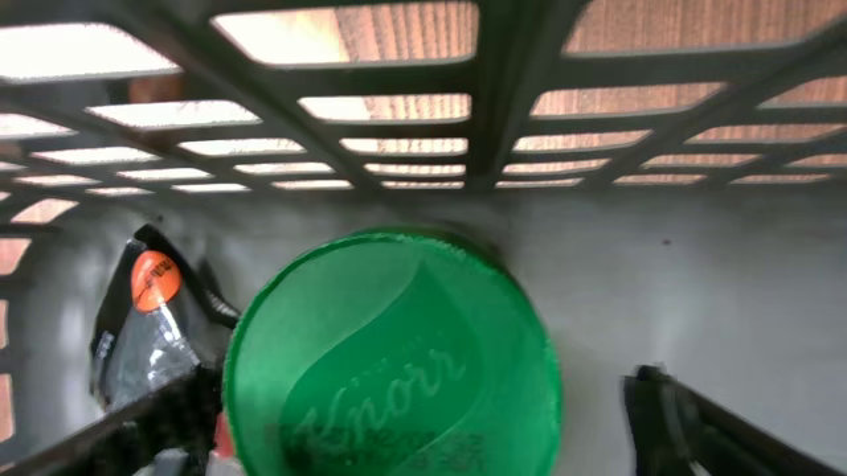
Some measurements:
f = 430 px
**Question:** Suppose a robot must pull the dark packet at pixel column 146, row 331, not push it, so it ends up further off-centre in the image. Which side of the dark packet at pixel column 146, row 331 should the gripper hold, right or left?
1) left
2) right
**Answer:** 1)

**Question:** To approach the dark packet at pixel column 146, row 331, should a gripper at the image's centre head left or right in the picture?
1) right
2) left
**Answer:** 2)

